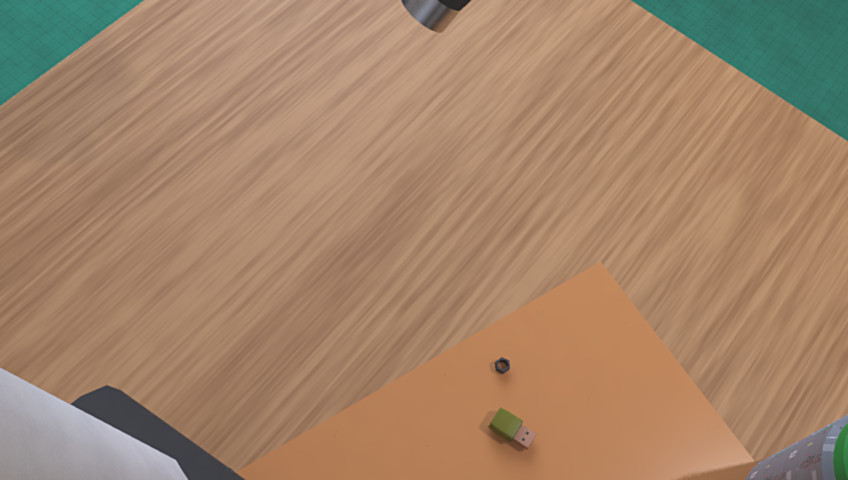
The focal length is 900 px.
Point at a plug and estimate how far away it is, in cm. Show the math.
Position in the image: (511, 428)
Edge pixels: (494, 417), (531, 441)
Apparent size = sqrt((531 - 494)**2 + (441 - 417)**2) = 44 px
True size ~ 3.0 cm
Distance = focal length * true size / apparent size = 900 * 3.0 / 44 = 61.4 cm
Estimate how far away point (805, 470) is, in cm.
53.2
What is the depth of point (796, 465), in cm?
54.5
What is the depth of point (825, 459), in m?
0.52
